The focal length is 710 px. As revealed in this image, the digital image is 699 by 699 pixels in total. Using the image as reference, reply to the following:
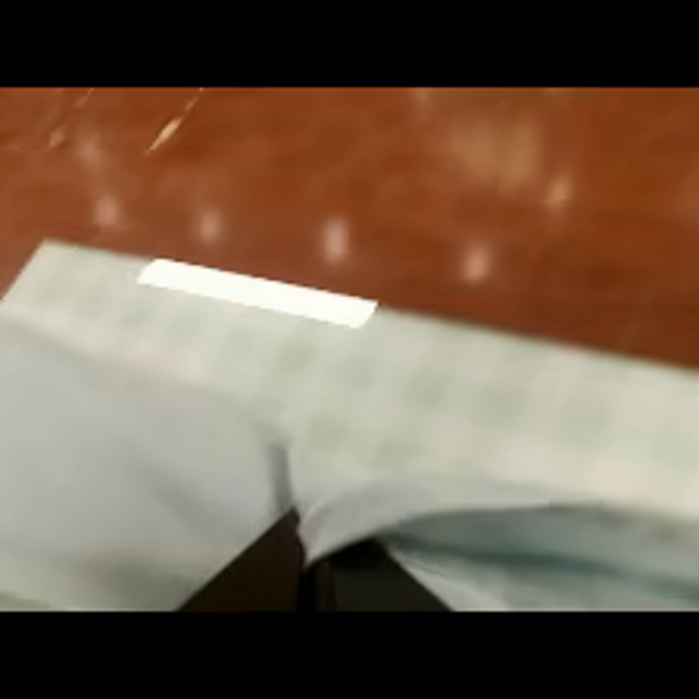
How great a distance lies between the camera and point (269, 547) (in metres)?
0.161

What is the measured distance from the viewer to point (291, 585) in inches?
5.70
